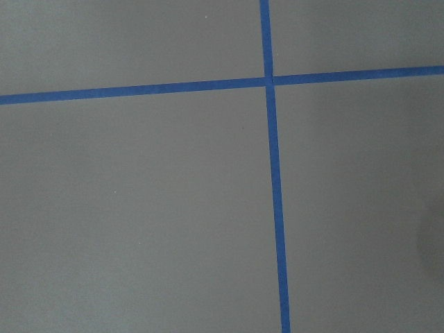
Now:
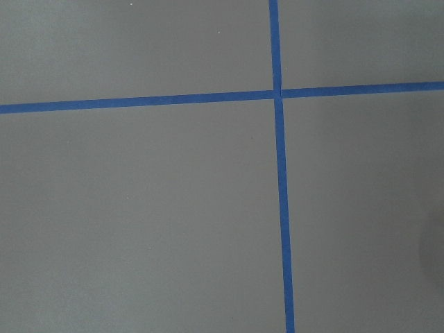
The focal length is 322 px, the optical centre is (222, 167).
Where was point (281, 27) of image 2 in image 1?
[272, 10]
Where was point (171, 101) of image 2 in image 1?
[157, 90]
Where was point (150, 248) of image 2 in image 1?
[139, 243]
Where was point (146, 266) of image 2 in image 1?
[135, 262]
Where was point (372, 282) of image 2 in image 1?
[369, 275]
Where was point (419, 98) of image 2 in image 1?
[416, 83]
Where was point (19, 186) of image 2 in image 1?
[2, 182]
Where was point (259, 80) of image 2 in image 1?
[249, 67]
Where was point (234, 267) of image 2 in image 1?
[227, 261]
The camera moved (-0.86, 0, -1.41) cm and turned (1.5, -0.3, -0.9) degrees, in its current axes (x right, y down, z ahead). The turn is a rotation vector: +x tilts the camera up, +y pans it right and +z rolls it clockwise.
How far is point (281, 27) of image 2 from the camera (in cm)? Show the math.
Match in image 1: (272, 10)
Lens distortion: small
Corrected for the turn = (272, 10) rotated by (-1.5, 0.3, 0.9) degrees = (275, 21)
Parallax in x = 275 - 281 = -6 px, too small to triangulate
Estimated depth ≈ 36.4 cm
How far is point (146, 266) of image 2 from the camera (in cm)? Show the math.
Match in image 1: (135, 262)
Lens distortion: small
Corrected for the turn = (135, 262) rotated by (-1.5, 0.3, 0.9) degrees = (135, 270)
Parallax in x = 135 - 146 = -11 px
Pixels from centre = 135 - 222 = -87 px
Depth = (focal length · move right - pixels from centre · move ahead) / parallax = (322 · (-0.86) - (-87) · (-1.41)) / (-11) = (-276.92 - 122.67) / (-11) = -399.59 / (-11) = 36.3 cm
